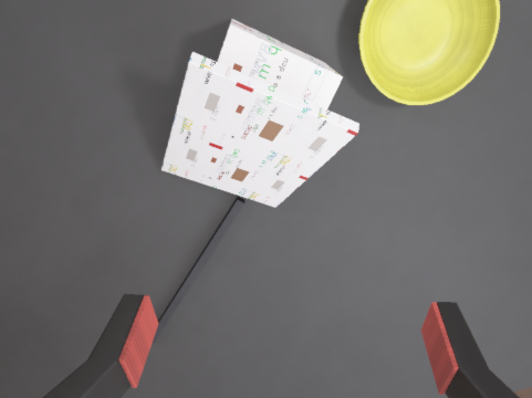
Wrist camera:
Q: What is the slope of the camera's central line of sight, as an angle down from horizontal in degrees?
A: 61°.
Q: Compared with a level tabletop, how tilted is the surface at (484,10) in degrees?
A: 62°.
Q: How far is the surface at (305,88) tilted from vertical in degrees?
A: 90°.
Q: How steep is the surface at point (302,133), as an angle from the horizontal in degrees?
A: 39°.
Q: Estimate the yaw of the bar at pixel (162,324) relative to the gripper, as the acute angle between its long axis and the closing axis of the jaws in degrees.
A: 58°.
